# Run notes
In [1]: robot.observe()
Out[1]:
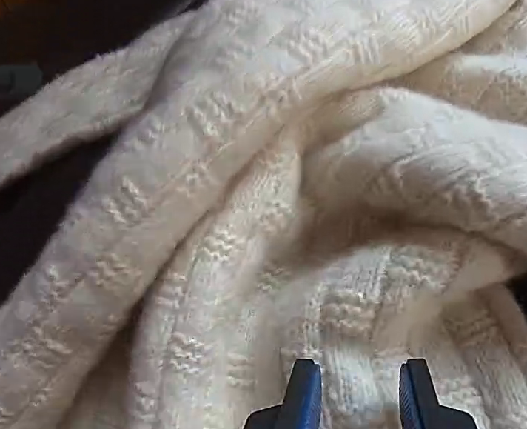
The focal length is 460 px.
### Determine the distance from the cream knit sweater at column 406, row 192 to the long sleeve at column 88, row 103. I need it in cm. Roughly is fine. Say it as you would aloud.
Twenty-seven centimetres.

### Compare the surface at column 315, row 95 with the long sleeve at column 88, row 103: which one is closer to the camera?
The surface at column 315, row 95.

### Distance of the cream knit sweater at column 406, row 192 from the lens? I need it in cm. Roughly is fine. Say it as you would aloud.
Fifteen centimetres.

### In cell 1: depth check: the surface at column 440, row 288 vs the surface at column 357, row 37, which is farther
The surface at column 357, row 37.

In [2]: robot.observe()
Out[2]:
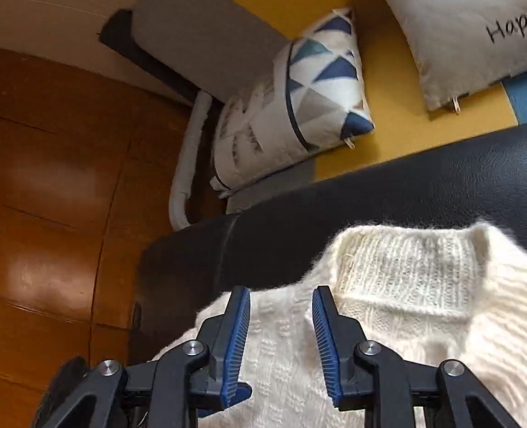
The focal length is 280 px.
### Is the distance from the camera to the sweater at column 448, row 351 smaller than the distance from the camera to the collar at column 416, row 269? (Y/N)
Y.

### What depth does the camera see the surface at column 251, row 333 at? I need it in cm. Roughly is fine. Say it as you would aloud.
Twenty-two centimetres.

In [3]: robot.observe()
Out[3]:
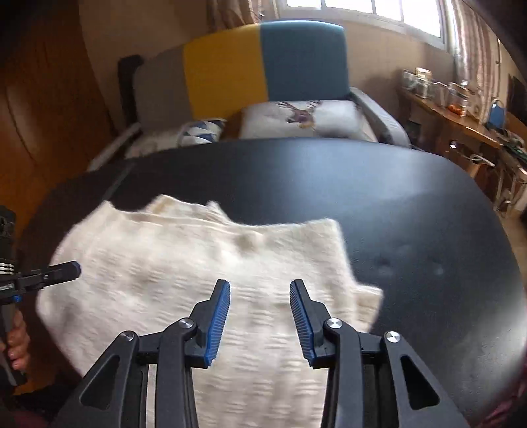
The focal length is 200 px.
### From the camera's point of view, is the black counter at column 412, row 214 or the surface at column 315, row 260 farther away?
The black counter at column 412, row 214.

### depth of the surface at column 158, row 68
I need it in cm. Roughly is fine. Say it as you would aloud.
Seventy-seven centimetres.

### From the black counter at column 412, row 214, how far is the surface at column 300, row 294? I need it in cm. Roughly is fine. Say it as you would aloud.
Twenty-seven centimetres.

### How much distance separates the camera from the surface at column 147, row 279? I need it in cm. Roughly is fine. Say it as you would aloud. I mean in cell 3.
Twenty centimetres.

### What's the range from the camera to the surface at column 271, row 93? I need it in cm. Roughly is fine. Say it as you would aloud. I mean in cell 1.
Sixteen centimetres.

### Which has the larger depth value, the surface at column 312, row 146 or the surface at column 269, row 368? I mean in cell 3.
The surface at column 312, row 146.

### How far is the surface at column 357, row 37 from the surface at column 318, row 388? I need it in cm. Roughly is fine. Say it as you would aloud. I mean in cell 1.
Thirteen centimetres.

